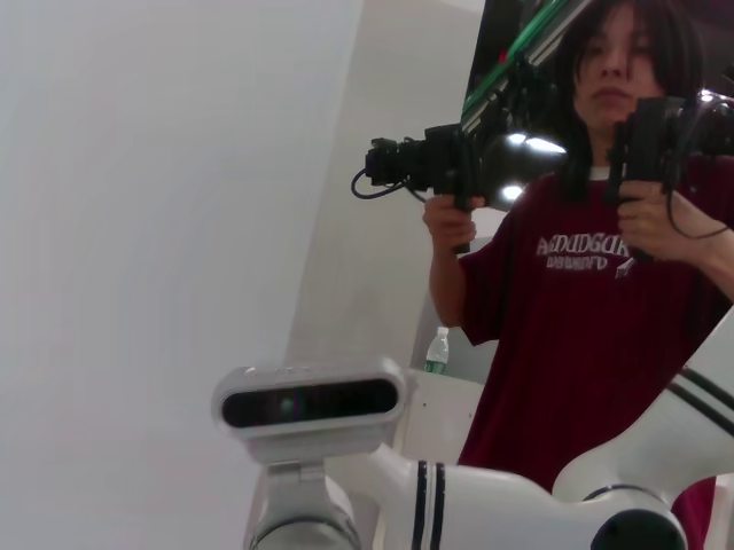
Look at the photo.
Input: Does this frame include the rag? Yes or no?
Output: No
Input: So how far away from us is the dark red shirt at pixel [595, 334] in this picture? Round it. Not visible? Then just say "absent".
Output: 39 inches
